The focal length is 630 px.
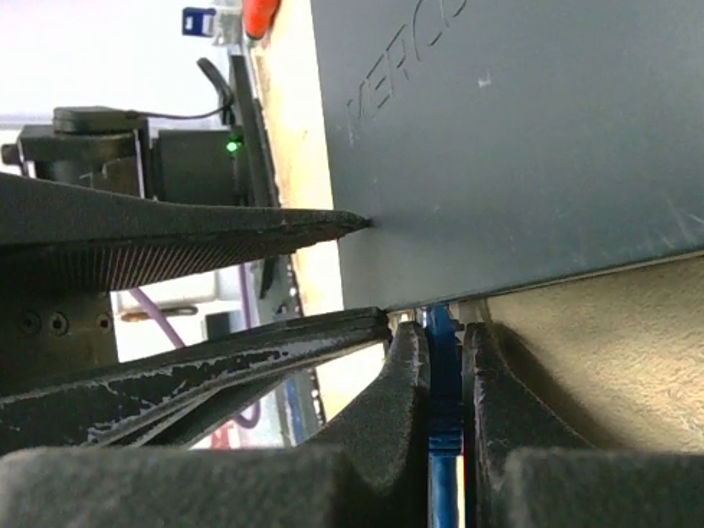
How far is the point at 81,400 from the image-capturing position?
122 millimetres

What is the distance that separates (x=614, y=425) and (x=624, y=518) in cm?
8.4

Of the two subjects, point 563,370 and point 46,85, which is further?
point 46,85

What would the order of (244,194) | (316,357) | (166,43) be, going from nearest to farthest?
(316,357) → (244,194) → (166,43)

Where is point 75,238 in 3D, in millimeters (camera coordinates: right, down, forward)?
(-51, -5, 128)

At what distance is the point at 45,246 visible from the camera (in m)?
0.13

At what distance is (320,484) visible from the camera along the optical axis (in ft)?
0.11

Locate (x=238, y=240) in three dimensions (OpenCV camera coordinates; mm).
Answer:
(-24, -5, 141)

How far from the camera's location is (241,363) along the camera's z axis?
0.13 metres

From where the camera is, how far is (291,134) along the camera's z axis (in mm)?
369

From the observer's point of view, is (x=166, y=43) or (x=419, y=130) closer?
(x=419, y=130)

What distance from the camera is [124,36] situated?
725 mm

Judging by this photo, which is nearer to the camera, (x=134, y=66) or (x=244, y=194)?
(x=244, y=194)

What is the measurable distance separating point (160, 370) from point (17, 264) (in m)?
0.03

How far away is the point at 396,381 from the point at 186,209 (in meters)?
0.06

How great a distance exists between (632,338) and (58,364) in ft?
0.44

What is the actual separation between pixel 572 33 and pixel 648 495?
57 millimetres

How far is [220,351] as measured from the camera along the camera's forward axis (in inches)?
5.26

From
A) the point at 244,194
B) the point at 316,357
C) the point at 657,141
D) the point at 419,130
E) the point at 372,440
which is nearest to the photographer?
the point at 657,141

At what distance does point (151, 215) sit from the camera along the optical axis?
0.13 meters

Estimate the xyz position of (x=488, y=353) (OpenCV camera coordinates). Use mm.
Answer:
(26, 17, 117)

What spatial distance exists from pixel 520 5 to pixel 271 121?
37.1 centimetres

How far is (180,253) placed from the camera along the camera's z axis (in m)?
0.14
